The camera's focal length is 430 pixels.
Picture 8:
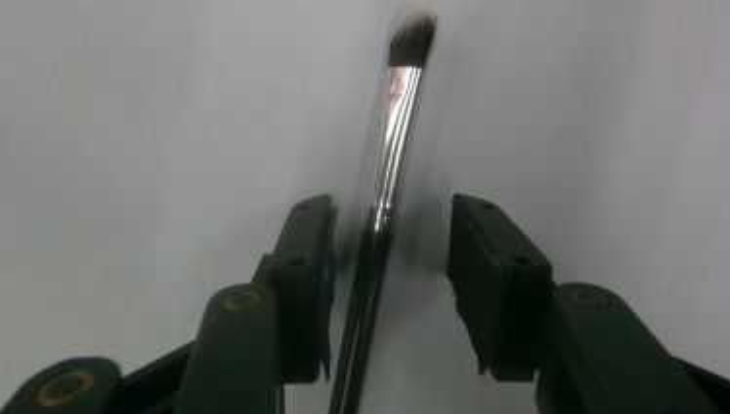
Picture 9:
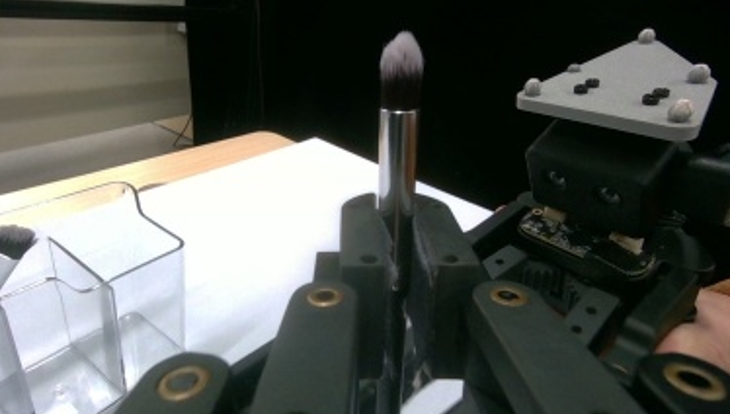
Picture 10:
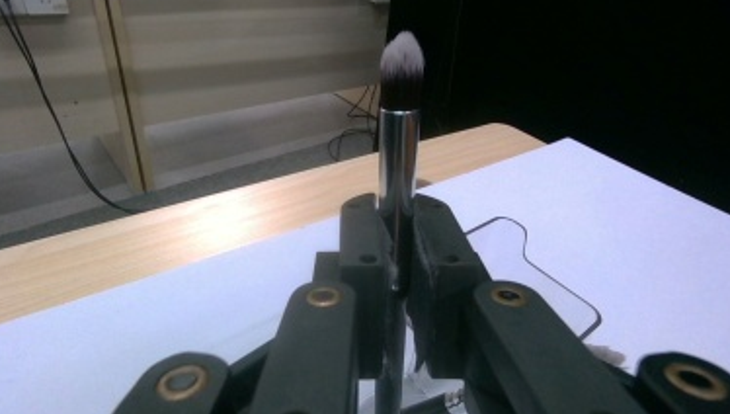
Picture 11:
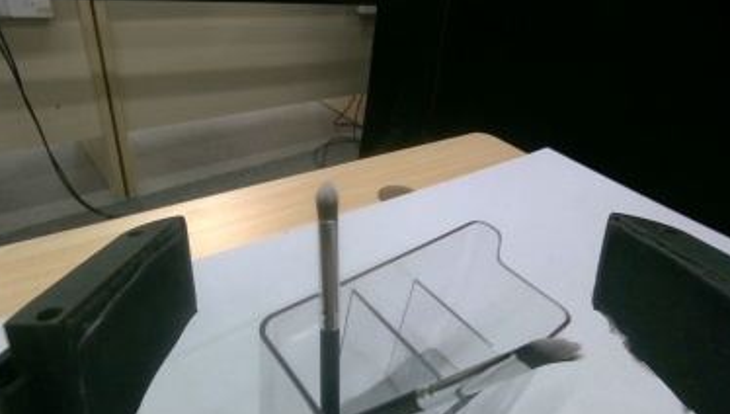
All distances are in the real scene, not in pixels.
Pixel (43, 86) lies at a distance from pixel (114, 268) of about 130.6 cm.
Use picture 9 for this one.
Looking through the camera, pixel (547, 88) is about 16.4 cm away.
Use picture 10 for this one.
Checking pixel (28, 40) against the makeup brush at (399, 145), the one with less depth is the makeup brush at (399, 145).
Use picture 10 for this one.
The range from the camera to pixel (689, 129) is 91.4 cm.
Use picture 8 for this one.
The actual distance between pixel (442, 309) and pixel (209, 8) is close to 9.7 cm.
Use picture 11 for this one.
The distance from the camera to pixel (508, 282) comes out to 21.1 cm.
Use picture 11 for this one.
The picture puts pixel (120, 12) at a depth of 109.8 cm.
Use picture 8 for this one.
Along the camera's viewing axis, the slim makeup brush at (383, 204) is 10.9 cm out.
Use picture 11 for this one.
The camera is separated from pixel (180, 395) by 21.6 cm.
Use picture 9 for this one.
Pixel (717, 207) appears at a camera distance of 15.4 cm.
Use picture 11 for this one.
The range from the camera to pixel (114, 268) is 6.6 cm.
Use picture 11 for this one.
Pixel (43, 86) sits 105.7 cm from the camera.
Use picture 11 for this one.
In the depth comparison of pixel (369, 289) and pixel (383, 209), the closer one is pixel (369, 289).
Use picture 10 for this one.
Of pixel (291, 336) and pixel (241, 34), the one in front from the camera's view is pixel (291, 336).
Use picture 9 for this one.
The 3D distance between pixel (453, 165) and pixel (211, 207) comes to 85.9 cm.
